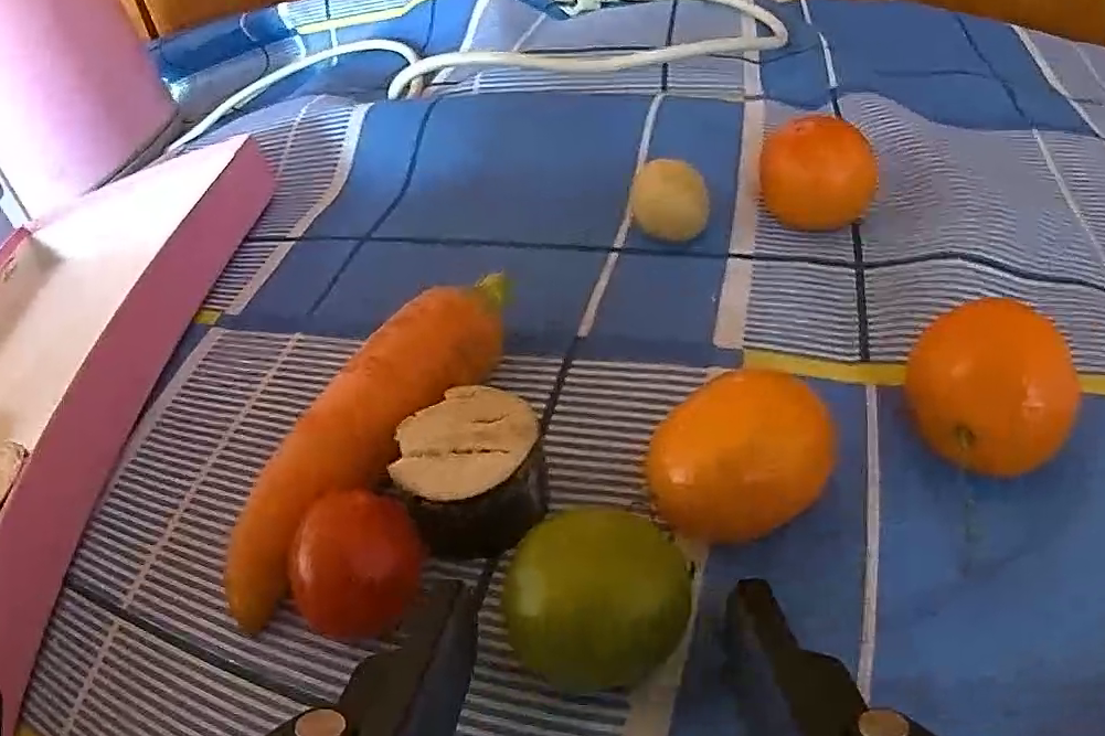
A helper must lay a rope straight from the camera to one object. Which requires the longest rope, the small pale fruit at pixel column 671, row 203 or the red tomato at pixel column 359, row 552?

the small pale fruit

If the image were rotated 180 degrees in its own plane, which side of the red tomato at pixel column 359, row 552 would the small pale fruit at pixel column 671, row 203 be on, left or right?

left

Reading the scene right to left like a line of text, which comes first, the red tomato at pixel column 359, row 552 or the small pale fruit at pixel column 671, row 203?

the small pale fruit

If objects in the photo were listed from top to bottom, which of the red tomato at pixel column 359, row 552 or the carrot would come later?

the red tomato

If this photo were converted to a disparity image with closer points shown lighter, which would be lighter, the small pale fruit at pixel column 671, row 203 or the red tomato at pixel column 359, row 552?

the red tomato

